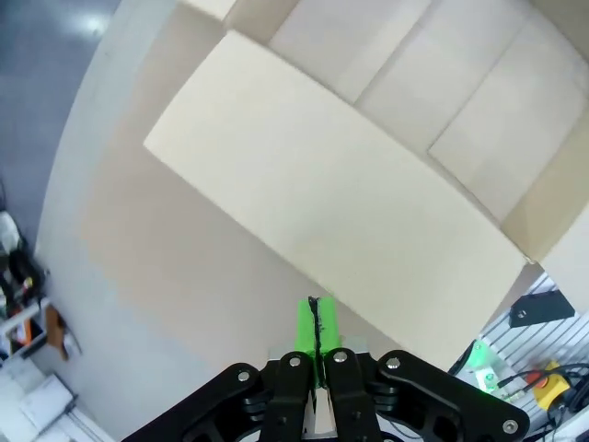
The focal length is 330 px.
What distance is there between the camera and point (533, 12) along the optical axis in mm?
253

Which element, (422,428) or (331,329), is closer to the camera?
(422,428)

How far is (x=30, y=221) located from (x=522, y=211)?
104.79 inches

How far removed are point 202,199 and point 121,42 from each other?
142.9 centimetres

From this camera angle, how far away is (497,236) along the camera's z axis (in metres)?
0.252

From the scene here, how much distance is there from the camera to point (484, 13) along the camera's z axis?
0.273 m

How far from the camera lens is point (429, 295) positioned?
256 mm

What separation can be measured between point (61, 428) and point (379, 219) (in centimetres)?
375.7

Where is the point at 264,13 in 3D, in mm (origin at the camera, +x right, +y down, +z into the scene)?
(-29, -215, 290)

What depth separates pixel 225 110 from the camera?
0.262 metres

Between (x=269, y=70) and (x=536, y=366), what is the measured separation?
0.734 m

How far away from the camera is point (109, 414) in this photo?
7.923ft

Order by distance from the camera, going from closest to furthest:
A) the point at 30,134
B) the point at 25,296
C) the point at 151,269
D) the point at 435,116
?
the point at 435,116 → the point at 151,269 → the point at 30,134 → the point at 25,296

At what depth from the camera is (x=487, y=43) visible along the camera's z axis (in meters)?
0.284

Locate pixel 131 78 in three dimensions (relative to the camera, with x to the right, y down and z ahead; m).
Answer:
(-0.775, -0.701, 1.354)

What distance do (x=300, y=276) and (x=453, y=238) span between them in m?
0.219

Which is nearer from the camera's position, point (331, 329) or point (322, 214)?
point (331, 329)

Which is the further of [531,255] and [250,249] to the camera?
[250,249]

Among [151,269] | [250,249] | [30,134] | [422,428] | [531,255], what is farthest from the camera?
[30,134]

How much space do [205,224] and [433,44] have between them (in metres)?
0.361

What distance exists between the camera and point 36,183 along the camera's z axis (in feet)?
5.731

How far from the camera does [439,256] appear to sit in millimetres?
255

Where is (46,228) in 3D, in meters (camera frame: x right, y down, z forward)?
(-1.691, 0.024, 1.838)
